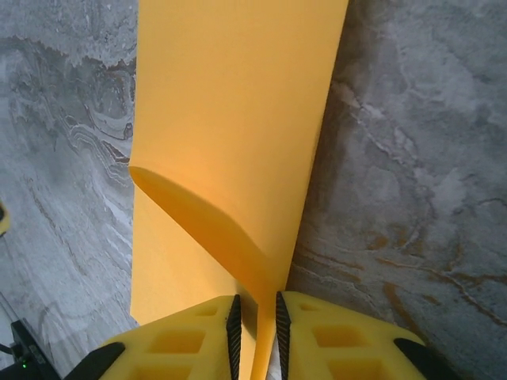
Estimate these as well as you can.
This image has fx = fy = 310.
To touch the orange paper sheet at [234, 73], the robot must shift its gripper 0.7 centimetres left, 6.4 centimetres up and 3.1 centimetres forward.
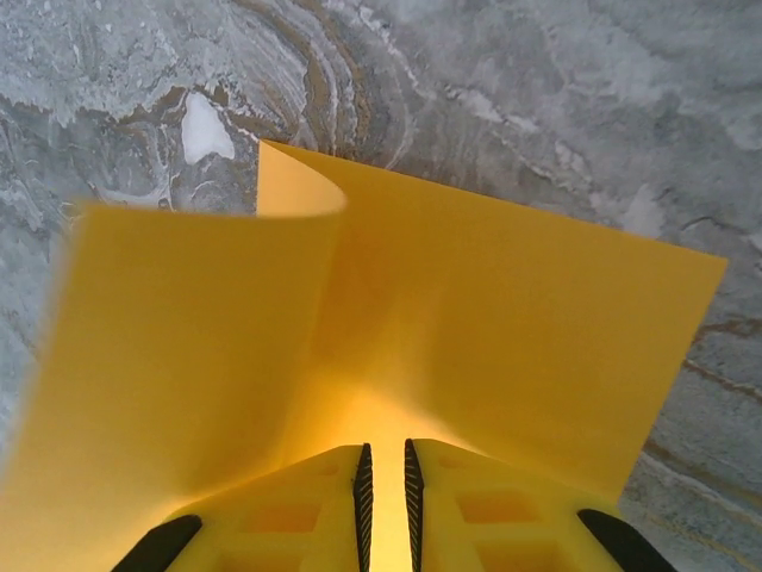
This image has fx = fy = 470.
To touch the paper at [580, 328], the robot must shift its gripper 3.2 centimetres right, 3.2 centimetres up and 0.2 centimetres back.
